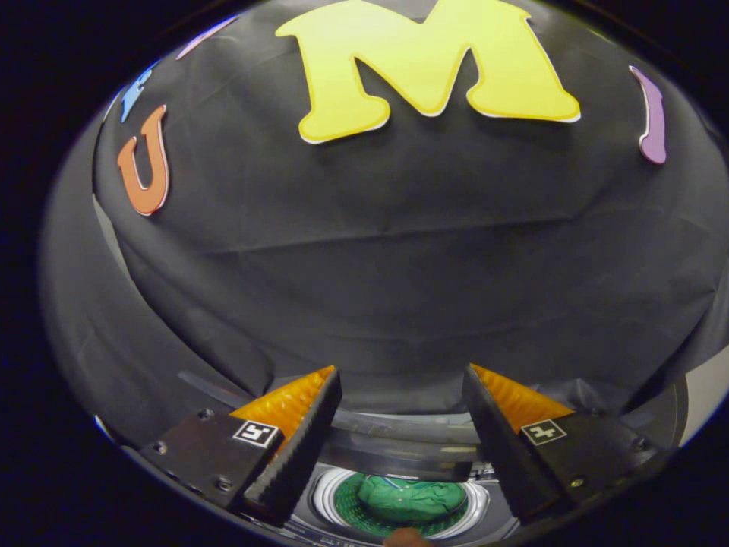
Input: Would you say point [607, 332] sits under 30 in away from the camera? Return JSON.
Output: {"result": true}
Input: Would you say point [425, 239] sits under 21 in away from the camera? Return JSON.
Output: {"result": true}
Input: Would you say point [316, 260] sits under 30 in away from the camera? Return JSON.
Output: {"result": true}
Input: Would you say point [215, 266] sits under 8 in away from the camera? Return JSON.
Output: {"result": false}
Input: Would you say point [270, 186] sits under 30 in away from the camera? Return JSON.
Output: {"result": true}
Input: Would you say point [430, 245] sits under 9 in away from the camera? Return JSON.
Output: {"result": false}
